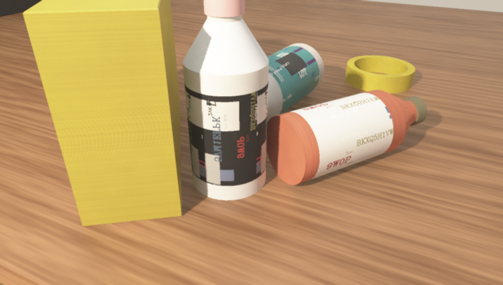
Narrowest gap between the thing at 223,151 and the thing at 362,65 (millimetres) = 244 mm
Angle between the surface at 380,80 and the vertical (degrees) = 0 degrees
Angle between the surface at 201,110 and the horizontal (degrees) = 90 degrees
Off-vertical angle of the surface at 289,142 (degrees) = 0 degrees
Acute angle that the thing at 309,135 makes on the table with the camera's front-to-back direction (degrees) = 60 degrees
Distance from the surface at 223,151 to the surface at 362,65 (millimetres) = 374 mm
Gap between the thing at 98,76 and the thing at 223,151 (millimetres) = 11 mm
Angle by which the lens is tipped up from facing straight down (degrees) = 60 degrees
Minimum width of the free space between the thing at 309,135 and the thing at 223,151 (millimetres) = 7 mm
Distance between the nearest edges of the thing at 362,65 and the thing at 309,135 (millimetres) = 109 mm
